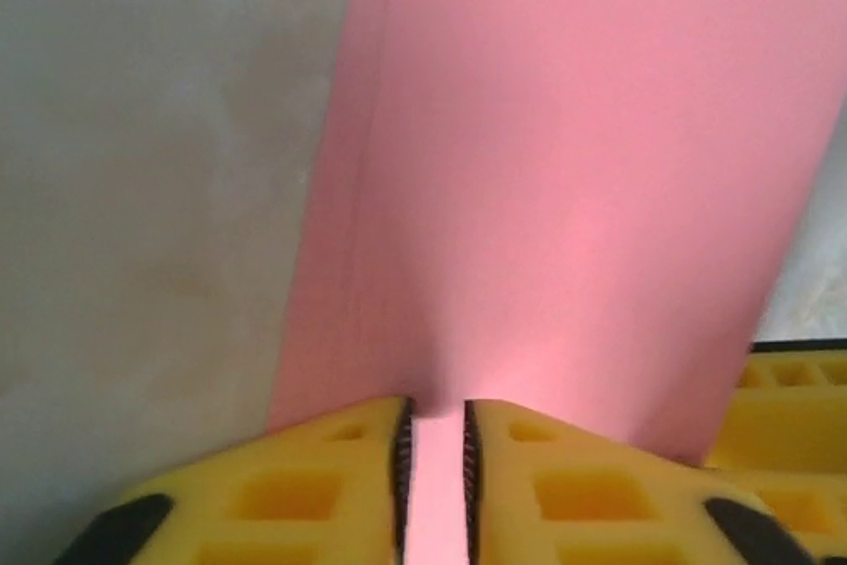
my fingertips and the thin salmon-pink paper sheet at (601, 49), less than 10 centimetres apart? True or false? true
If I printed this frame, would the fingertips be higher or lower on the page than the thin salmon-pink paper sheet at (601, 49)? lower
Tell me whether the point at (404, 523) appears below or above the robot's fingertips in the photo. below
